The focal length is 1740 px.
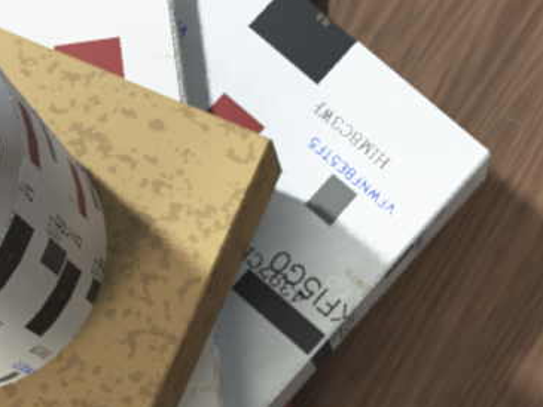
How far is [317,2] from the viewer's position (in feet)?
1.859

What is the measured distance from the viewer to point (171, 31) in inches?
20.19

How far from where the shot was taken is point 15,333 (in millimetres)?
405

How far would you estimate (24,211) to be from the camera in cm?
36.3

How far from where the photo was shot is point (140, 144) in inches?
18.29

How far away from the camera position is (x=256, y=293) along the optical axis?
1.659 ft

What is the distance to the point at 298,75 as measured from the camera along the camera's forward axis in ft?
1.700
